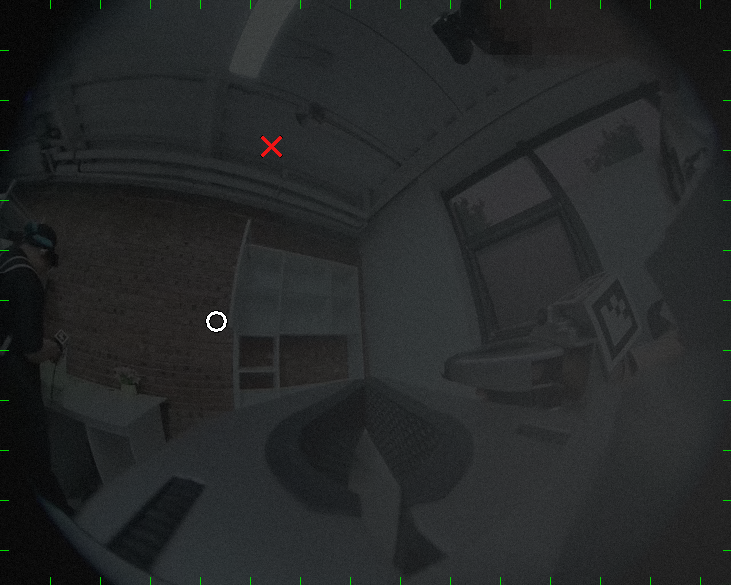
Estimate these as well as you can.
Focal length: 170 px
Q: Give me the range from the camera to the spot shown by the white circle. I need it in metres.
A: 1.11
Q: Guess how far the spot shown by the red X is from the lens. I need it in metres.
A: 1.26
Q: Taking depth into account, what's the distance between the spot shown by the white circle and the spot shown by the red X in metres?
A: 1.69
